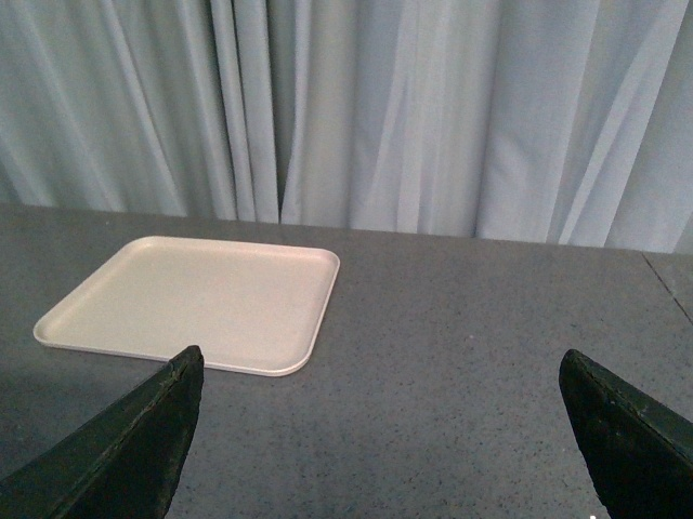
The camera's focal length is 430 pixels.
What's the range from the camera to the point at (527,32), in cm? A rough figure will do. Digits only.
47

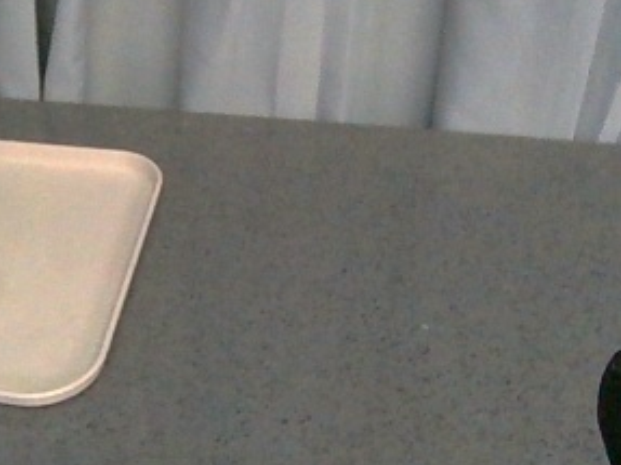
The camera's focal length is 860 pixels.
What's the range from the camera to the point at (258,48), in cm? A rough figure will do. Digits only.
62

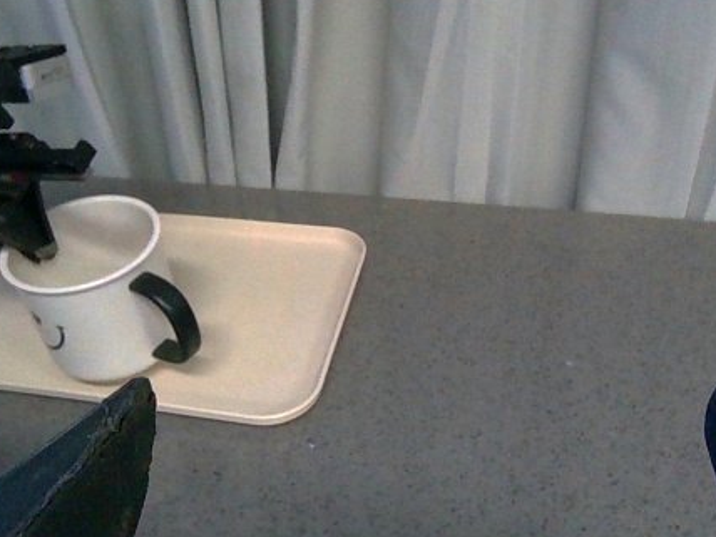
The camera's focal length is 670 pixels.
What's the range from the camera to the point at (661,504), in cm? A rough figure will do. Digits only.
36

